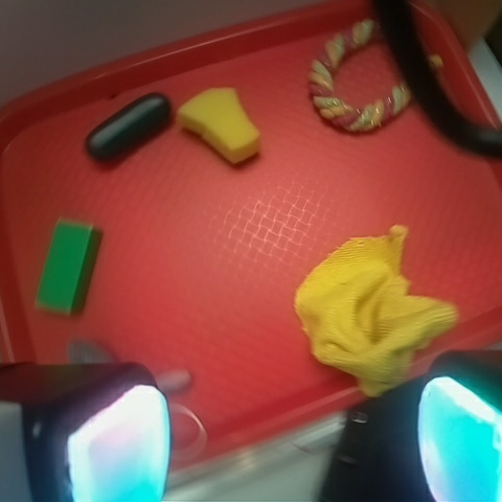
**Question:** How wide do my fingers need to spread to hold the green block (centimetres)? Digits only.
**Answer:** 3.3

**Question:** How much does the green block measure along its longest side (centimetres)? Digits only.
**Answer:** 6.5

**Question:** How far off is the green block from whoever took this picture (centimetres)? Digits only.
**Answer:** 24.3

